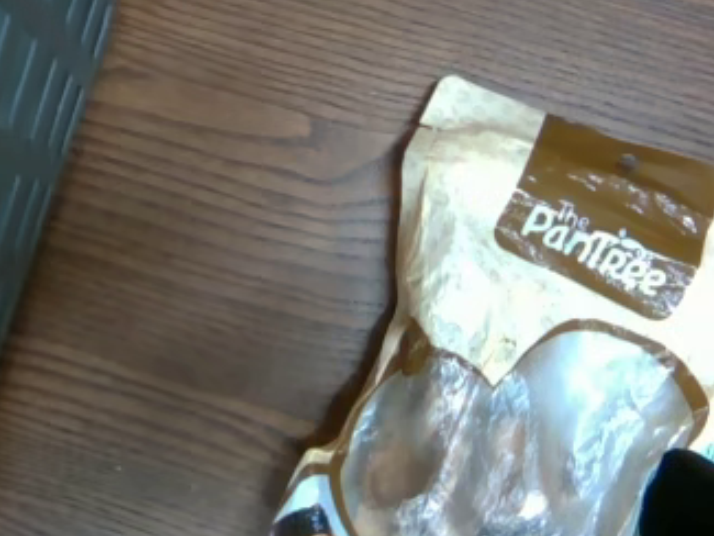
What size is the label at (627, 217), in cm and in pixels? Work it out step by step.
Real span: about 7.0 cm
Edge pixels: (524, 170), (702, 251)
Span in pixels = sqrt((702 - 524)^2 + (251 - 170)^2) = 196 px
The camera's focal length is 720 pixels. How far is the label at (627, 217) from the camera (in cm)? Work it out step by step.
Depth = focal length * real span / span in pixels = 720 * 7.0 / 196 = 25.7 cm
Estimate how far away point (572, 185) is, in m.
0.265
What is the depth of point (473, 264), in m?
0.263
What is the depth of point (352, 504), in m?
0.271
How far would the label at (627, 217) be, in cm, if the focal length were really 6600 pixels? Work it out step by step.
Depth = focal length * real span / span in pixels = 6600 * 7.0 / 196 = 235.7 cm
